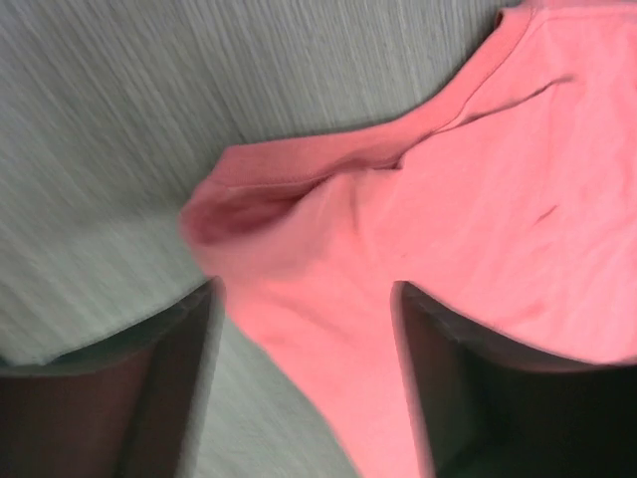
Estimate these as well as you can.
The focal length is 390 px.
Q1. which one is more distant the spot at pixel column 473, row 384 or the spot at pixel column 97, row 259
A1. The spot at pixel column 97, row 259 is the more distant one.

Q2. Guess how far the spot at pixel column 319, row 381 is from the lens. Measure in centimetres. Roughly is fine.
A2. The camera is 25cm from the spot at pixel column 319, row 381.

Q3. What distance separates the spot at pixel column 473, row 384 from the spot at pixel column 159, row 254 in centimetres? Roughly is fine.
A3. Around 15cm, point to point.

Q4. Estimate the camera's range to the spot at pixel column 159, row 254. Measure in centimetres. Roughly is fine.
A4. 18cm.

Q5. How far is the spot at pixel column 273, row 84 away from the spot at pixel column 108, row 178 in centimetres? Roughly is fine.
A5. The distance is about 8cm.

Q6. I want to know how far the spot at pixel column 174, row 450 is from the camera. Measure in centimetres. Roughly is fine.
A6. 10cm, roughly.

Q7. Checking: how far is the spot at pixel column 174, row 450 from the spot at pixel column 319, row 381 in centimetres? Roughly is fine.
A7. Estimated: 17cm.

